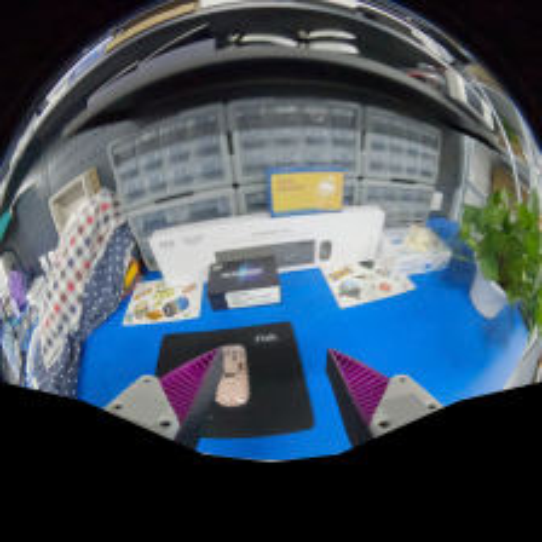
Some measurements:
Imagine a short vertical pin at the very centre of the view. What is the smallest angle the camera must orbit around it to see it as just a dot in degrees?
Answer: 51 degrees.
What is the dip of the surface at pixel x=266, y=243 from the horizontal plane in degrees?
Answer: 89 degrees.
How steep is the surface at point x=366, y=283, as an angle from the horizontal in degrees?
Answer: 2 degrees.
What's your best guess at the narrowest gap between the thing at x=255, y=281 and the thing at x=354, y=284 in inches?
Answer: 4.5 inches.
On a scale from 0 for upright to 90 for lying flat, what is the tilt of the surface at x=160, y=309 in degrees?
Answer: 89 degrees.
